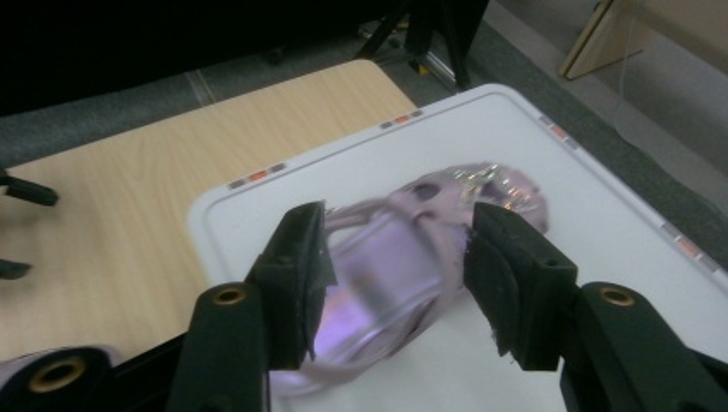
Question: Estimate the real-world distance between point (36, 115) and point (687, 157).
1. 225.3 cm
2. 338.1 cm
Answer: 1.

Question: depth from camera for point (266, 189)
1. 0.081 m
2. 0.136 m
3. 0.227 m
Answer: 3.

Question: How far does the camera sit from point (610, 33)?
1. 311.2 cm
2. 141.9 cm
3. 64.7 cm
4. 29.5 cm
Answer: 2.

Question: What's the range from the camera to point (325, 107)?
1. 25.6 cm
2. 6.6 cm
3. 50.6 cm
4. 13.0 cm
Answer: 3.

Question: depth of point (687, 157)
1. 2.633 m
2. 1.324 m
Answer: 2.

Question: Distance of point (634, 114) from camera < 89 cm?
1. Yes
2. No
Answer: 2.

